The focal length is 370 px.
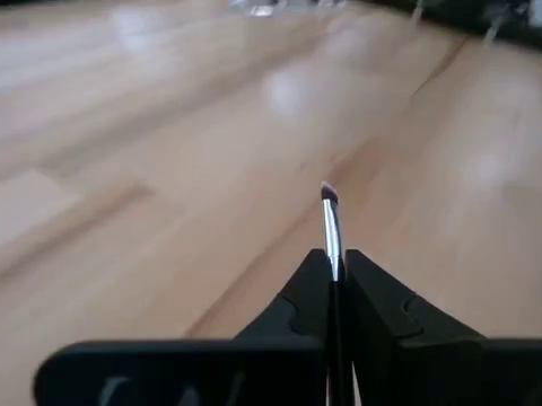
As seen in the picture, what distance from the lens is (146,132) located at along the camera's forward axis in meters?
0.241

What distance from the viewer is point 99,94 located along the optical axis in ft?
0.893

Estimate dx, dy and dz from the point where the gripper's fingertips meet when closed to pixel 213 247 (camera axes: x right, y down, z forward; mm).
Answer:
(-46, 1, 67)

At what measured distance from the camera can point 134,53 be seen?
13.00 inches

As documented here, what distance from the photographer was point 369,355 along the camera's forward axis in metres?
0.073

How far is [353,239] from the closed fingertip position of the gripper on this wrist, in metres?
0.081

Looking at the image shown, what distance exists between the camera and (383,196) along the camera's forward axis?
21.4 centimetres

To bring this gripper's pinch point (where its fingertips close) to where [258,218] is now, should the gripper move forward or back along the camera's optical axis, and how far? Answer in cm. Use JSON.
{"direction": "forward", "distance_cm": 8.4}

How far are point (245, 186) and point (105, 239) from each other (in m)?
0.076

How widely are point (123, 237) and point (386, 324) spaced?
0.473ft

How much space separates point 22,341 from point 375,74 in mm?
335

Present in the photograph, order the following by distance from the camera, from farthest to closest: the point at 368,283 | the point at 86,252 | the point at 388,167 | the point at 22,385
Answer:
the point at 388,167 > the point at 86,252 > the point at 22,385 > the point at 368,283

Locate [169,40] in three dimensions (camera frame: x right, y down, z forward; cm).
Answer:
(-9.6, -15.7, 36.1)

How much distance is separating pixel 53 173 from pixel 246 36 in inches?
10.22

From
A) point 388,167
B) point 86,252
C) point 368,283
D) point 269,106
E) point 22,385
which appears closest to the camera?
point 368,283

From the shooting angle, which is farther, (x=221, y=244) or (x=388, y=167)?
(x=388, y=167)

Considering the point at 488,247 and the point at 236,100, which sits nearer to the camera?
the point at 488,247

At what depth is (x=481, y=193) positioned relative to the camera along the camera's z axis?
0.224m

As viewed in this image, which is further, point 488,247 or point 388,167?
point 388,167

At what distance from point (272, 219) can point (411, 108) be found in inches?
7.32

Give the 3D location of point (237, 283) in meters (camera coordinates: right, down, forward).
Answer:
(-0.014, 0.035, 0.161)

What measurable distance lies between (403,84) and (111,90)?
0.253 metres

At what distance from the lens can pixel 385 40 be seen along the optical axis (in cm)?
43.4

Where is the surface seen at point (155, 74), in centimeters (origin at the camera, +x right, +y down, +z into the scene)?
(-9.2, -10.3, 30.3)

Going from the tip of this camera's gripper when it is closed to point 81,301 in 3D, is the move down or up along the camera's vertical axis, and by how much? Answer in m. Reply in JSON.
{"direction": "down", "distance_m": 0.019}

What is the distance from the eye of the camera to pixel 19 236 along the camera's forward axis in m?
0.172

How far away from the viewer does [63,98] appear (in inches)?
10.32
